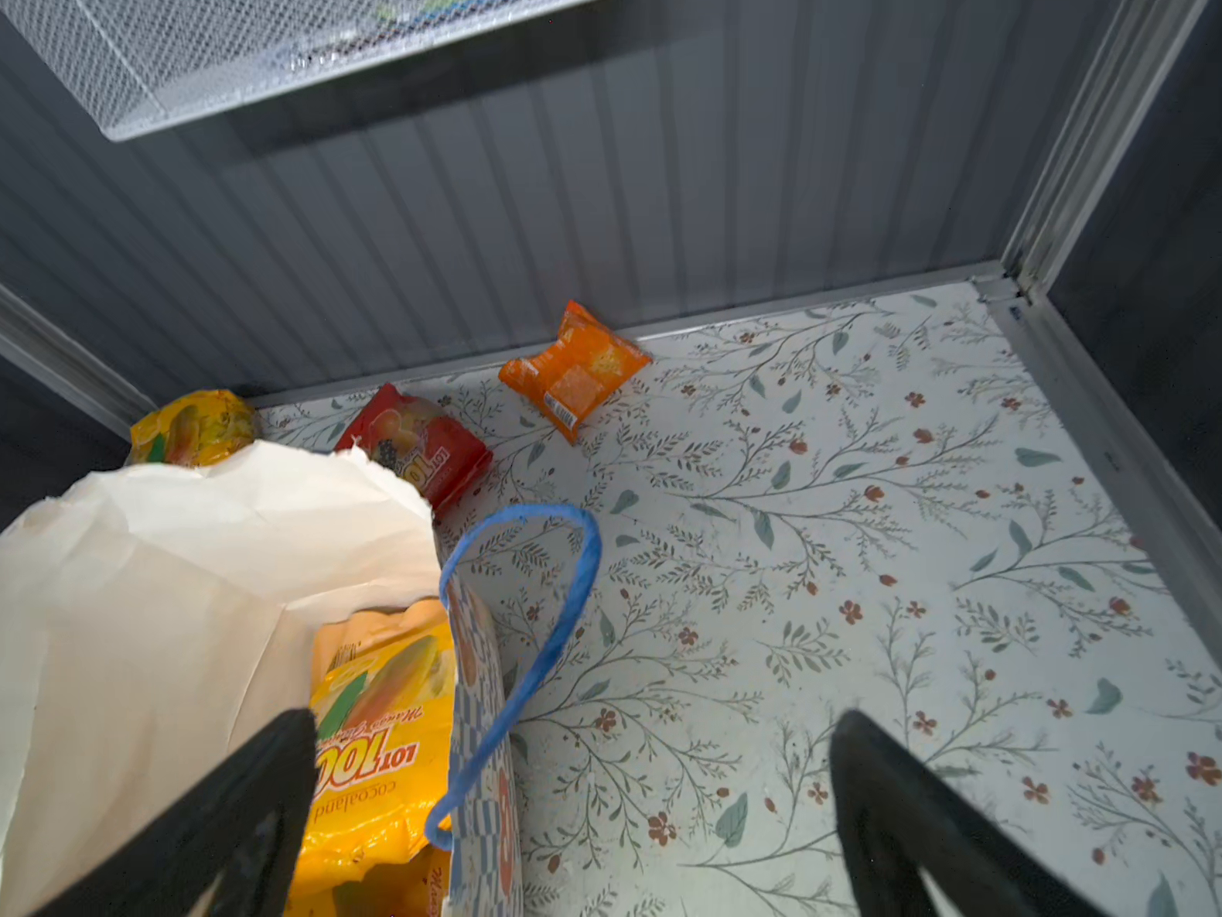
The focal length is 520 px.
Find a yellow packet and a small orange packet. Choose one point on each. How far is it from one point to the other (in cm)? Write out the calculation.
Yellow packet: at (199, 428), depth ≈ 64.9 cm
Small orange packet: at (576, 373), depth ≈ 57.8 cm
Difference in the image plane ≈ 47.1 cm
Depth difference = 64.9 - 57.8 = 7.1 cm
Straight-line distance = sqrt(difference in the image plane^2 + depth difference^2) = sqrt(47.1^2 + 7.1^2) = 47.6 cm
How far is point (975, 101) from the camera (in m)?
0.47
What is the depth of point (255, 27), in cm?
33.2
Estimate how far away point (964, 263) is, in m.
0.59
